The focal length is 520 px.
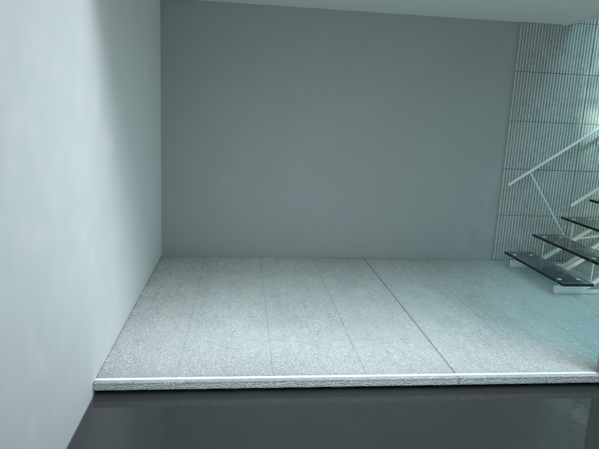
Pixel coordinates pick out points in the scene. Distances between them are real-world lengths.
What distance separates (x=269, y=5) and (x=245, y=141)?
105 centimetres

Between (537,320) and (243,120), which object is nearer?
(537,320)

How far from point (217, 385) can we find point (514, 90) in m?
3.39

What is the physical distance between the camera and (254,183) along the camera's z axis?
13.9 feet

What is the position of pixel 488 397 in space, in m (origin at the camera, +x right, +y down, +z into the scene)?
(0.89, 0.90, 2.44)

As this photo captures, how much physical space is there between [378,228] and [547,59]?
197 centimetres

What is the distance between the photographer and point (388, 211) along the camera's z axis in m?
4.39

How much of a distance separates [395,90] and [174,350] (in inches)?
106

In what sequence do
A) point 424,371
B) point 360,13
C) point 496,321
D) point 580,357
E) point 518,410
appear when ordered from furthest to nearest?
point 360,13 > point 496,321 > point 580,357 > point 424,371 > point 518,410

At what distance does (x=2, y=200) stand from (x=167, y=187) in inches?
110

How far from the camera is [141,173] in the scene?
3.30 m

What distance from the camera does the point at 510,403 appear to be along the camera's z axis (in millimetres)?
2398

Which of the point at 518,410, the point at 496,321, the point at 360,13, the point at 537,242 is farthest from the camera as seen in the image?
the point at 537,242

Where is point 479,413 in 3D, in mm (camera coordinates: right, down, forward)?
(799, 920, 2302)

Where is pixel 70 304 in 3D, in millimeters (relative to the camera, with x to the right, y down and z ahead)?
(-868, 371, 1965)

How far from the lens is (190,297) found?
3366mm

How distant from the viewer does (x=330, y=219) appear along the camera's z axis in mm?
4346

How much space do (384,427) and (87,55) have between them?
6.44 feet

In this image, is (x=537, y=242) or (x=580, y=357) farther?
(x=537, y=242)

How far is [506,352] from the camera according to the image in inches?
109

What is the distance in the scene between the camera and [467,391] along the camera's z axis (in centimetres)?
248

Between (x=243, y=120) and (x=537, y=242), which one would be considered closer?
(x=243, y=120)

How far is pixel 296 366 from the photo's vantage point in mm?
2525
